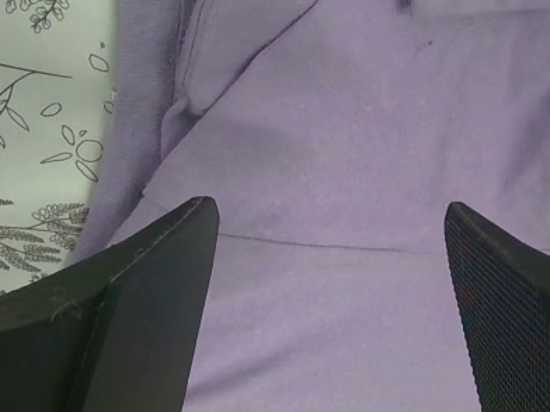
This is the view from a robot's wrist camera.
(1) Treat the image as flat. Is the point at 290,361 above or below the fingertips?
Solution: Below.
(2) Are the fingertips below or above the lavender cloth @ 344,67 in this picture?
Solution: Below.
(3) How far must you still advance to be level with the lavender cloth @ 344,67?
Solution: 6.4 centimeters.
